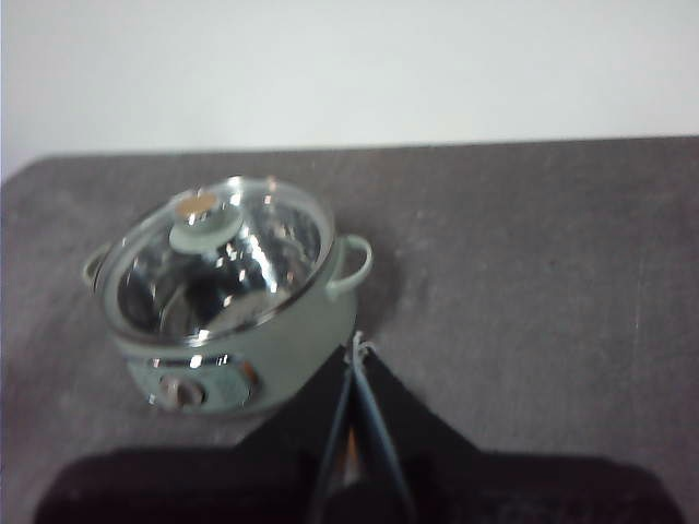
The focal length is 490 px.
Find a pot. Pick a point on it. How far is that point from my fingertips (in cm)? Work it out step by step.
Where the fingertips would meet: pixel (357, 355), depth: about 13.4 cm
Pot: pixel (263, 361), depth: about 42.3 cm
Ahead = object depth - fingertip depth = 42.3 - 13.4 = 28.9 cm
Right of the fingertips: about -8.1 cm
Down from the fingertips: about 6.1 cm
Total distance = sqrt(ahead^2 + right^2 + down^2) = sqrt(28.9^2 + (-8.1)^2 + 6.1^2) = 30.6 cm
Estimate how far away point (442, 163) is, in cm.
77.1
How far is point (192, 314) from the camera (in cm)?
54.2
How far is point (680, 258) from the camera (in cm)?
55.2
